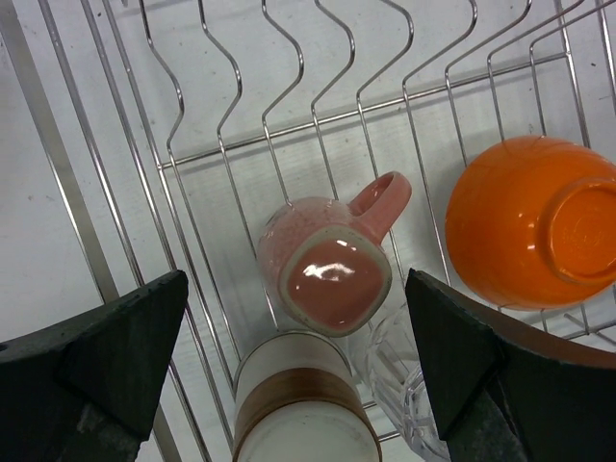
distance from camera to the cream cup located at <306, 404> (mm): 165
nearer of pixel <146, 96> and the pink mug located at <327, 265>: pink mug located at <327, 265>
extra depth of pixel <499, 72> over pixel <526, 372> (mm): 198
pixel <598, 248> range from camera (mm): 202
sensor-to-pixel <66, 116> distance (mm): 244
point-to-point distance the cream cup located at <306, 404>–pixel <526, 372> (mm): 116
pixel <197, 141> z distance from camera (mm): 253
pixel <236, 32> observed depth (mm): 248
